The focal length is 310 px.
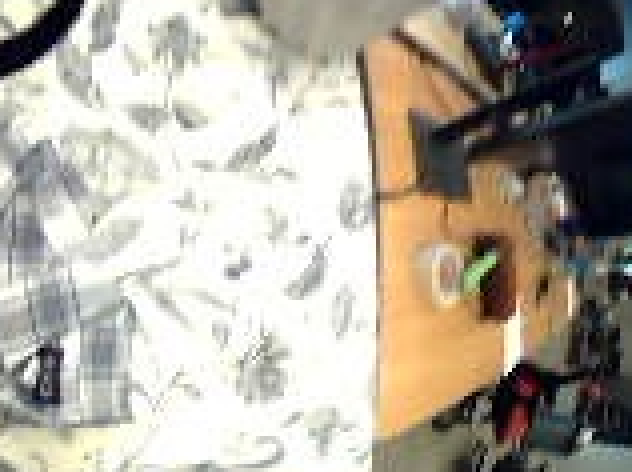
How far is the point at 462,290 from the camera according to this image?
0.409m

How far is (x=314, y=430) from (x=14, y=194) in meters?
0.341

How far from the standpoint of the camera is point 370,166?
339 millimetres

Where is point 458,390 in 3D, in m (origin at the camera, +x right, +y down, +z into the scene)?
(0.233, 0.234, 0.441)

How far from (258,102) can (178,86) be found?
71 mm

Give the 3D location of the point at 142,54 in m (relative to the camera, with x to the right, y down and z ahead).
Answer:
(-0.132, -0.152, 0.202)

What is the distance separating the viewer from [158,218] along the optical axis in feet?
0.678

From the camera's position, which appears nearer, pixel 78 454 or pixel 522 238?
pixel 78 454

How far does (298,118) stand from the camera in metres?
0.282

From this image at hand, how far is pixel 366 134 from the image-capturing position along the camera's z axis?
339 mm

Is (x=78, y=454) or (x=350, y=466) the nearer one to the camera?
(x=78, y=454)

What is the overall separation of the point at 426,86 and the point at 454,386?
1.505 ft

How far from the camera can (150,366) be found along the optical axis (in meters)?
0.196

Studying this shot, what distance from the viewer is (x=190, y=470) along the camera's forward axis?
20.7 cm

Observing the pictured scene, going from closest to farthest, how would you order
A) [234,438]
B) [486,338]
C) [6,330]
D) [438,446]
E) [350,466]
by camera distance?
[6,330] → [234,438] → [350,466] → [486,338] → [438,446]

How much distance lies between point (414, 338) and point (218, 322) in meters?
0.258

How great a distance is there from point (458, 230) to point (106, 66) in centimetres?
46.9

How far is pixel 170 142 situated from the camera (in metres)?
0.214

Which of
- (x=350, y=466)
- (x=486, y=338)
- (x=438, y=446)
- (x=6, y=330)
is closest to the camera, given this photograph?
(x=6, y=330)

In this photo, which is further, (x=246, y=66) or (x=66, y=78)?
(x=246, y=66)

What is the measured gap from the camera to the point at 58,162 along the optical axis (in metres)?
0.165

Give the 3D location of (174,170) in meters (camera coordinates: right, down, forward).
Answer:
(-0.105, -0.052, 0.215)

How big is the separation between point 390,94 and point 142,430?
45.6 centimetres
